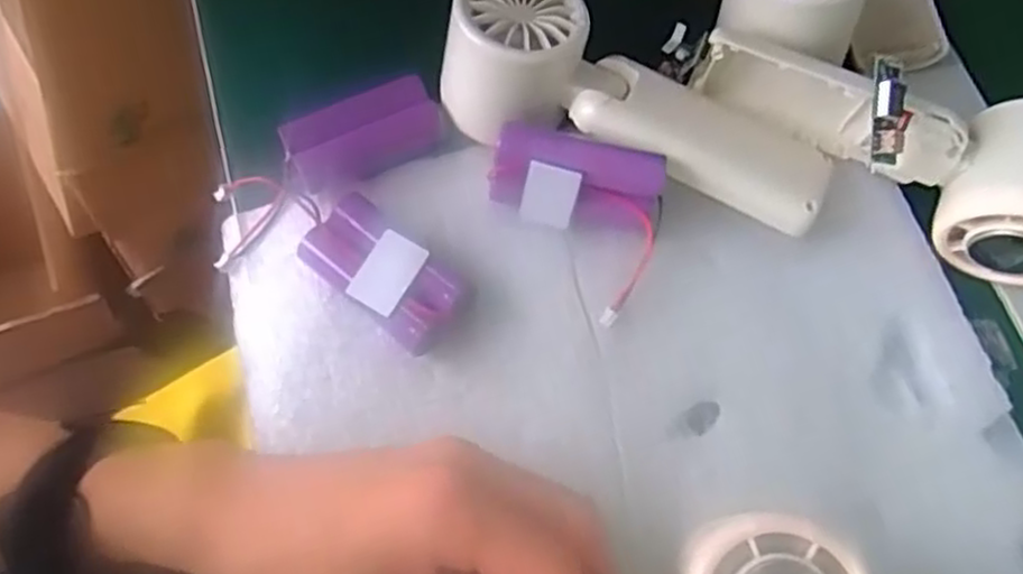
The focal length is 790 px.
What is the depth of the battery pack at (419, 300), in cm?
31.2
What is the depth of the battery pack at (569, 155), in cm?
31.5
